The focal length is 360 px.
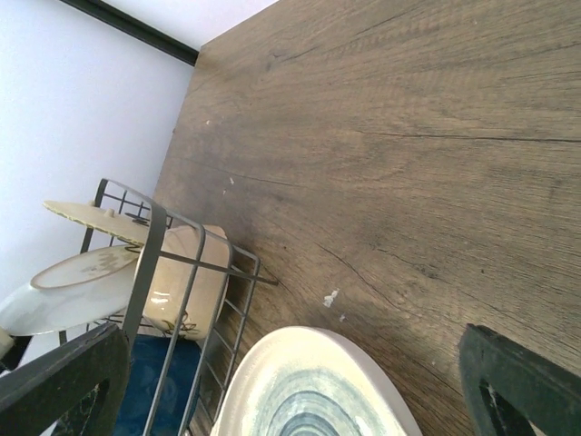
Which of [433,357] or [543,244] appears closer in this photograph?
[543,244]

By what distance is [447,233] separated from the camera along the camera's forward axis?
0.183 metres

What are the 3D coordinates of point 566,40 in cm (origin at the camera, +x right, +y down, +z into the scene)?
(12.5, -8.0, 15.8)

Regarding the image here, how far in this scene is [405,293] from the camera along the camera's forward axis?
194 millimetres

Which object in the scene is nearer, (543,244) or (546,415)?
(546,415)

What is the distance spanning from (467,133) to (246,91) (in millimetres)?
338

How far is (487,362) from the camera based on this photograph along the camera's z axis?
0.081m

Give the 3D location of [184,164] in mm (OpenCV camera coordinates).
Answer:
(-181, -92, 615)

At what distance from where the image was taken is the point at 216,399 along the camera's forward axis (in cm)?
33.0

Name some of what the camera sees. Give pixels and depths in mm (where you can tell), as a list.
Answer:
- dark blue mug (180,372): 320 mm
- small cream bowl (182,282)

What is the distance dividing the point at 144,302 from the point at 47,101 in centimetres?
65.5

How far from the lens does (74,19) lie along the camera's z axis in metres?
0.669

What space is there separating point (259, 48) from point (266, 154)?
0.601 feet

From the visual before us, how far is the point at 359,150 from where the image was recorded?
255 mm

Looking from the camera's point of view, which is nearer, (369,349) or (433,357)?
(433,357)

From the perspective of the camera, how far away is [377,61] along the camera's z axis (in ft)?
0.860

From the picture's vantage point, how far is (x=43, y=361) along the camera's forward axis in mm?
69

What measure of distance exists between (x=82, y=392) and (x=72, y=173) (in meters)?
0.780
